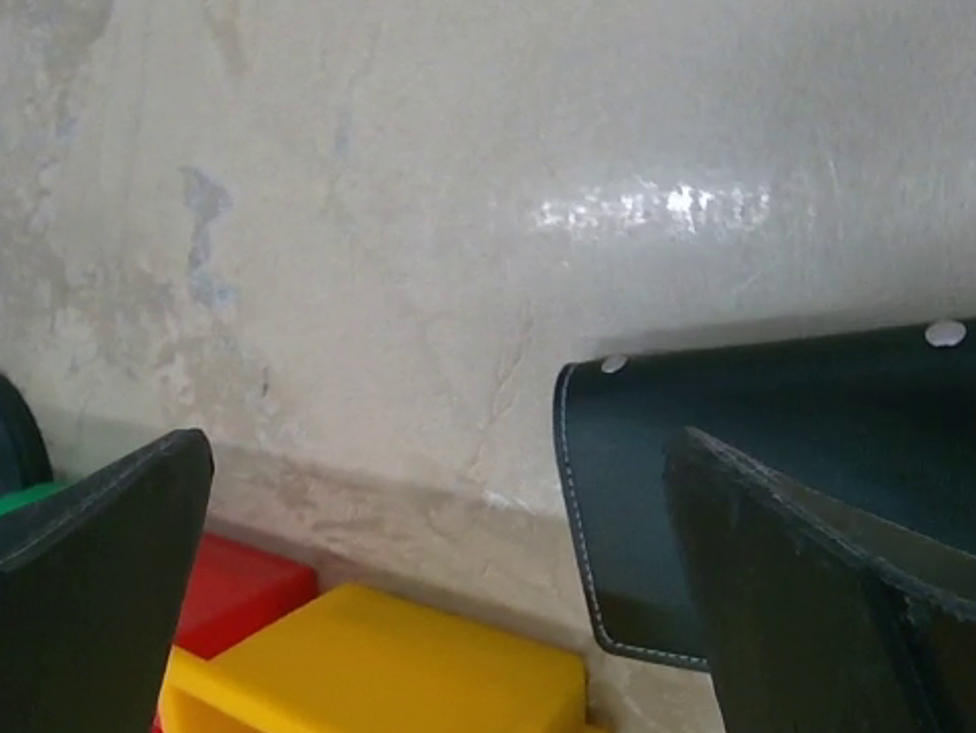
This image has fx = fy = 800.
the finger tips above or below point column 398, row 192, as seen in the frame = below
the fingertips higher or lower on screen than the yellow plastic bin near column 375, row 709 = higher
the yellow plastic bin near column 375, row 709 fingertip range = 102 millimetres
